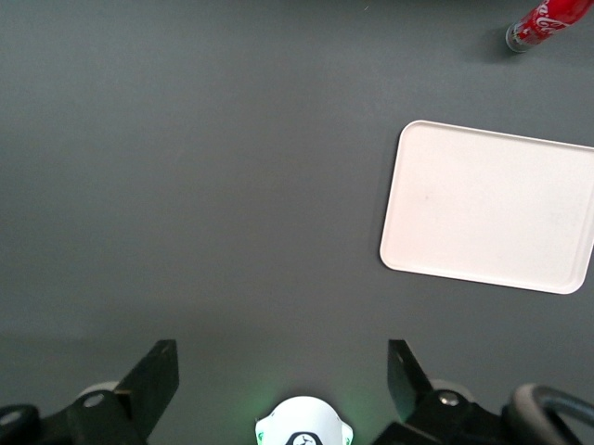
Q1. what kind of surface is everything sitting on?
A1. A plain dark grey surface

Q2. Is the separation between pixel (x=131, y=324) and the camera under 100 cm? Answer yes or no.
A2. yes

Q3. What's the as-the-crow-flies distance from the bottle at (x=547, y=19) to the tray at (x=490, y=206)? (Unit: centimeters) Round it.
A3. About 28 cm apart.

Q4. How much distance separates the camera from the tray at (x=490, y=206)? (Unit: centimeters) Round it.
A4. It's 62 cm away.

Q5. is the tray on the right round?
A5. No, it's rectangular with rounded corners.

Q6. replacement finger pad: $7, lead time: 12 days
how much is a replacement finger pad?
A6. $7

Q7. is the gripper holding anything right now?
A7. No, nothing between the fingers

